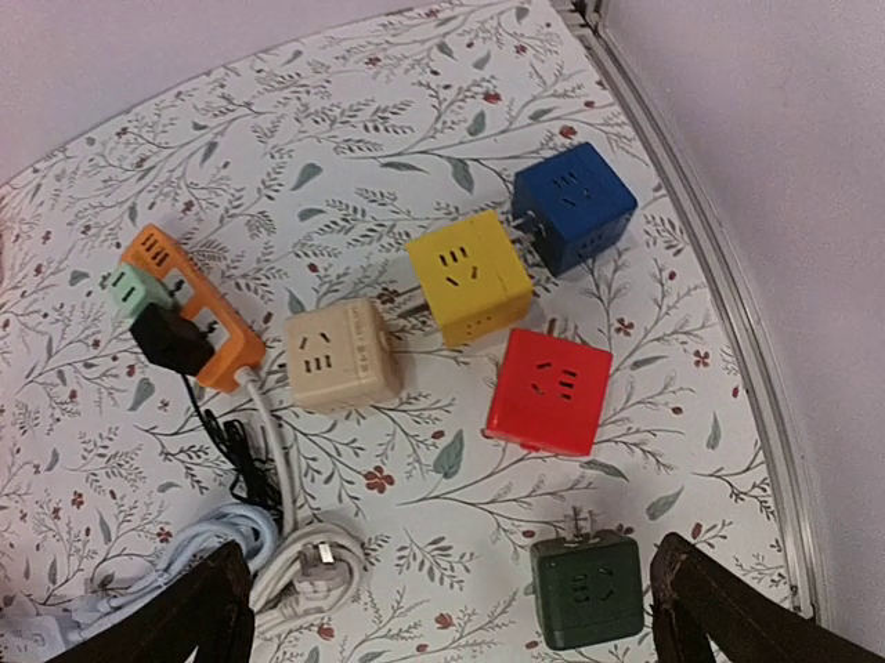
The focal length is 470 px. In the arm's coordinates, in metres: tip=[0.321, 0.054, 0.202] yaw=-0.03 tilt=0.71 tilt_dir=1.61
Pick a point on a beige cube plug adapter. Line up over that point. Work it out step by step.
Beige cube plug adapter: at (342, 365)
Where the gripper would land: (470, 497)
Offset right in the image ≈ -0.067 m
Offset up in the image ≈ 0.077 m
Image right, in the arm's axes = (cos(yaw), sin(yaw)) = (cos(-0.03), sin(-0.03)) = (1.000, -0.030)
Image up, in the arm's axes = (-sin(yaw), cos(yaw)) = (0.030, 1.000)
Move = offset right · image right + offset up · image up = -0.067 · (1.000, -0.030) + 0.077 · (0.030, 1.000) = (-0.065, 0.079) m
Goal = tip + move = (0.321, 0.054) + (-0.065, 0.079) = (0.256, 0.133) m
Length of the move = √((-0.065)² + 0.079²) = 0.102 m
Lined up before moving (within 0.02 m)? 0.102 ≥ 0.02, so no
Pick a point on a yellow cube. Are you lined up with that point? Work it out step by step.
Yellow cube: at (474, 279)
Where the gripper would land: (470, 497)
Offset right in the image ≈ 0.008 m
Offset up in the image ≈ 0.123 m
Image right, in the arm's axes = (cos(yaw), sin(yaw)) = (cos(-0.03), sin(-0.03)) = (1.000, -0.030)
Image up, in the arm's axes = (-sin(yaw), cos(yaw)) = (0.030, 1.000)
Move = offset right · image right + offset up · image up = 0.008 · (1.000, -0.030) + 0.123 · (0.030, 1.000) = (0.012, 0.123) m
Goal = tip + move = (0.321, 0.054) + (0.012, 0.123) = (0.333, 0.177) m
Length of the move = √(0.012² + 0.123²) = 0.124 m
Lined up (within 0.02 m)? 0.124 ≥ 0.02, so no
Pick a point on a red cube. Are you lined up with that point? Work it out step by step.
Red cube: at (548, 397)
Where the gripper would land: (470, 497)
Offset right in the image ≈ 0.044 m
Offset up in the image ≈ 0.055 m
Image right, in the arm's axes = (cos(yaw), sin(yaw)) = (cos(-0.03), sin(-0.03)) = (1.000, -0.030)
Image up, in the arm's axes = (-sin(yaw), cos(yaw)) = (0.030, 1.000)
Move = offset right · image right + offset up · image up = 0.044 · (1.000, -0.030) + 0.055 · (0.030, 1.000) = (0.046, 0.054) m
Goal = tip + move = (0.321, 0.054) + (0.046, 0.054) = (0.367, 0.108) m
Length of the move = √(0.046² + 0.054²) = 0.071 m
Lined up (within 0.02 m)? 0.071 ≥ 0.02, so no
